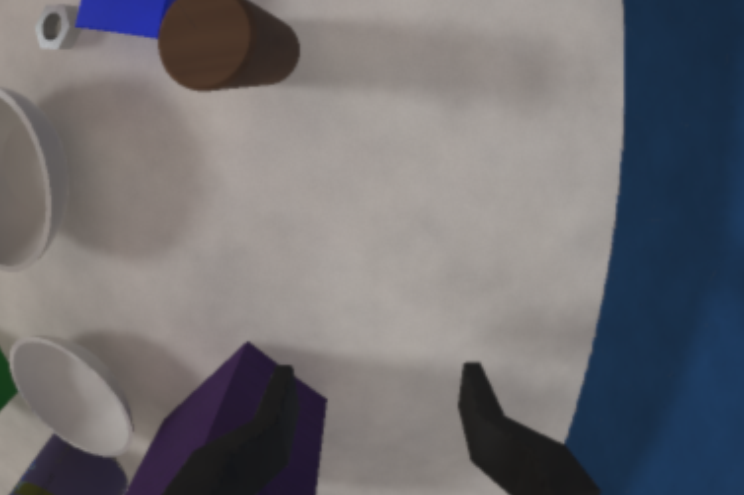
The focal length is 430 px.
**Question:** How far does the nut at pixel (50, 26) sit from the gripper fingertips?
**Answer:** 0.201 meters.

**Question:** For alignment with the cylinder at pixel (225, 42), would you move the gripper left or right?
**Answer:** Left.

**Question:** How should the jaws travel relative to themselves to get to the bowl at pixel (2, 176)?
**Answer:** Left: 0.187 meters / up: 0.066 meters / forward: 0.044 meters.

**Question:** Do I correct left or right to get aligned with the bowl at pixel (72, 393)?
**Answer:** Left.

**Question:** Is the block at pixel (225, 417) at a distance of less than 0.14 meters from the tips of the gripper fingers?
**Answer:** Yep.

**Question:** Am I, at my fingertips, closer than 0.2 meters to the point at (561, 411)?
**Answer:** Yep.

